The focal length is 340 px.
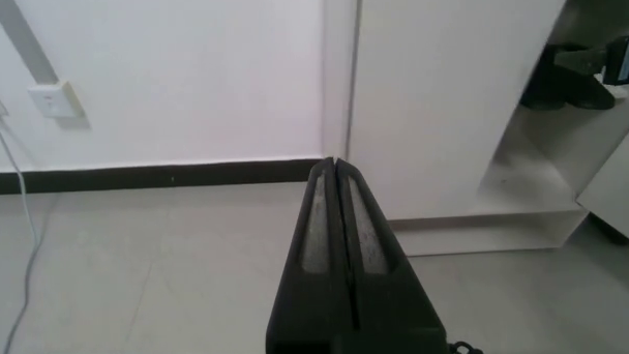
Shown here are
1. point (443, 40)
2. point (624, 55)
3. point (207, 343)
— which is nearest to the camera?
point (624, 55)

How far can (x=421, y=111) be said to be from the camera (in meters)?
0.416

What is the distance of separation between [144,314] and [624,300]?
2.745ft

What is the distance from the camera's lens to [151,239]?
64.9 cm

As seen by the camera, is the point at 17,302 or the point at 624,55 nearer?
the point at 624,55

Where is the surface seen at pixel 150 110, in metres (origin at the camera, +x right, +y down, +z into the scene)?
(-0.312, -0.127, 0.629)

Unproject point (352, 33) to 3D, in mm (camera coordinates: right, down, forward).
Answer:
(38, -145, 344)

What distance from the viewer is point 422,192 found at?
51.4 cm

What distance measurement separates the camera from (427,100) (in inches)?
16.00

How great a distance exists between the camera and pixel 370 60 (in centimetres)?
36.4

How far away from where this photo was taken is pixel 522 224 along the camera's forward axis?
688 mm

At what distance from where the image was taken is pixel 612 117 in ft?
1.660

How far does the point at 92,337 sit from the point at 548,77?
0.785 metres

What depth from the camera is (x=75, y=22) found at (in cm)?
52.5

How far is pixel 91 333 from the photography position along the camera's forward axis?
0.526 meters

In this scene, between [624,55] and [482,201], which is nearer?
[624,55]

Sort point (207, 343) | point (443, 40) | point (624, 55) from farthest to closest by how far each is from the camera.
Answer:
point (207, 343), point (443, 40), point (624, 55)

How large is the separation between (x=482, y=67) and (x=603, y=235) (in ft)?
1.841

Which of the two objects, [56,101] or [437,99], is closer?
[437,99]

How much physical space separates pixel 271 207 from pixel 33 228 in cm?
48.4

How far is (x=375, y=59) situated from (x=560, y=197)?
0.447m

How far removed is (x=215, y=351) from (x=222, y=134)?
0.397 meters

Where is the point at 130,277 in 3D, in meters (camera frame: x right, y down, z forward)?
(-0.334, 0.183, 0.594)
